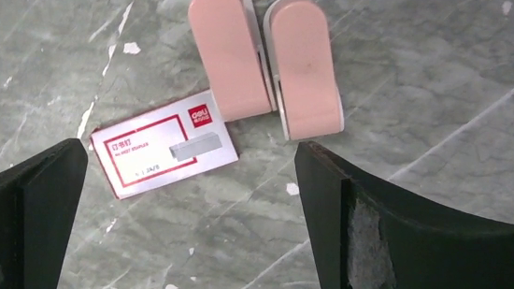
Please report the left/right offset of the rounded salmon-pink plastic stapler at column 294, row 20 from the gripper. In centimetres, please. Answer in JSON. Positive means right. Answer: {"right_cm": 4.0}
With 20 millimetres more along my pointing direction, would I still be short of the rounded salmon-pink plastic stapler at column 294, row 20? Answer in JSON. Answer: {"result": true}
